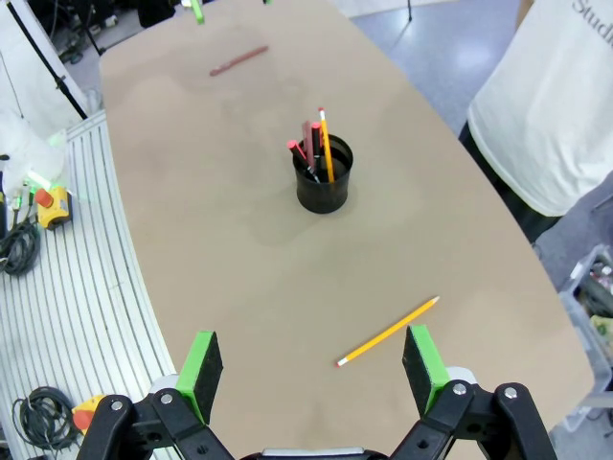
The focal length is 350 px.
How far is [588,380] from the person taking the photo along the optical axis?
0.425 metres

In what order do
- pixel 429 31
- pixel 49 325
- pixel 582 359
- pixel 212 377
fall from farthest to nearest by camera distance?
pixel 429 31, pixel 49 325, pixel 582 359, pixel 212 377

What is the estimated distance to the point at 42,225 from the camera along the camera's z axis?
0.660 m

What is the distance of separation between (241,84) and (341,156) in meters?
0.303

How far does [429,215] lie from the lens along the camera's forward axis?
0.538m

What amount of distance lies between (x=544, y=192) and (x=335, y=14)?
637mm

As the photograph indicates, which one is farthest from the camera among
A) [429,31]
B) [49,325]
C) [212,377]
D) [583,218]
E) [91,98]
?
[429,31]

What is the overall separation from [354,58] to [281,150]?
284 mm

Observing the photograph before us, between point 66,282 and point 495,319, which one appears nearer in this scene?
point 495,319

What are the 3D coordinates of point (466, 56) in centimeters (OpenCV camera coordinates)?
(107.5, -124.0, 194.4)

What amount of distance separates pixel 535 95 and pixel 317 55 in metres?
0.454

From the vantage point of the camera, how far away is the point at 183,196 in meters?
0.563

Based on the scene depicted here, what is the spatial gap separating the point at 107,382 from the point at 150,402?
0.649 meters

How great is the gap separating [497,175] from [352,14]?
2.004 meters

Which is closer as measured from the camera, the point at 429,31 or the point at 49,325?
the point at 49,325

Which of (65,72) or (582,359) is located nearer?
(582,359)

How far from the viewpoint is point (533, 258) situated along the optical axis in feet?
1.656

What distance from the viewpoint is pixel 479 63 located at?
1919 mm

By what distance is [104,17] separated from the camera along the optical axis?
6.959 feet

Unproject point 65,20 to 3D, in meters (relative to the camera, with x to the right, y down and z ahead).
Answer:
(-2.407, -2.183, 2.328)

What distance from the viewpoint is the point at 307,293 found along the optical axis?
1.646ft

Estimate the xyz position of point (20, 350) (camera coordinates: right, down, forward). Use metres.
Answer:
(-0.691, 0.265, 0.599)

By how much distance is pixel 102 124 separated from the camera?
2.660ft
